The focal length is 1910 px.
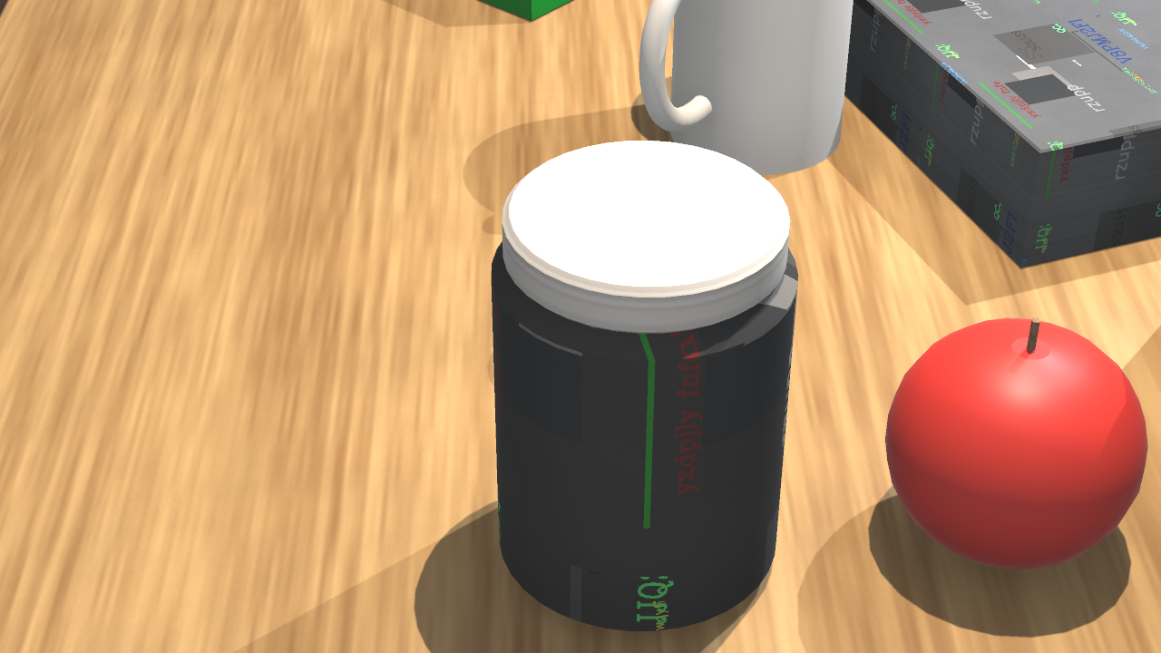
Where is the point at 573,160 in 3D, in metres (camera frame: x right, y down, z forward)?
(-0.002, -0.047, 0.547)

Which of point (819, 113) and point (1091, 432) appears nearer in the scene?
point (1091, 432)

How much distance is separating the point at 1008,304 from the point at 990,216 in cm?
4.7

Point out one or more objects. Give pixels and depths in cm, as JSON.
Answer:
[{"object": "jar", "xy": [641, 382], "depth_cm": 50.7}]

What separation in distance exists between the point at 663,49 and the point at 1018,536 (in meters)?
0.261

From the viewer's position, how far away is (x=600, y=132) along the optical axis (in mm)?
810

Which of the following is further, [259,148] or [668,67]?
[668,67]

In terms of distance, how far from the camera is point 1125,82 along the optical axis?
0.739 meters

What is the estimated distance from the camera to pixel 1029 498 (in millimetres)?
548

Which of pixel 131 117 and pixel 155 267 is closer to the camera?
pixel 155 267

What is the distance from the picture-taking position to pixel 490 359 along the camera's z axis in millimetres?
679

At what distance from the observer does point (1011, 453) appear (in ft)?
1.794

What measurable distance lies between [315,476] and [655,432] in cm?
15.5

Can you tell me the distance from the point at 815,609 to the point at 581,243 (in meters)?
0.144

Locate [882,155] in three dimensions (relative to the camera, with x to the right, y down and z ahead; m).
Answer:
(0.126, -0.071, 0.795)

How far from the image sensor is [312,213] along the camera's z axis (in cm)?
75.7

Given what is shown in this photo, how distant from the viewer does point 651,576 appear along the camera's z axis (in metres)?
0.548

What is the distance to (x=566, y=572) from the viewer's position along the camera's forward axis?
1.820 ft
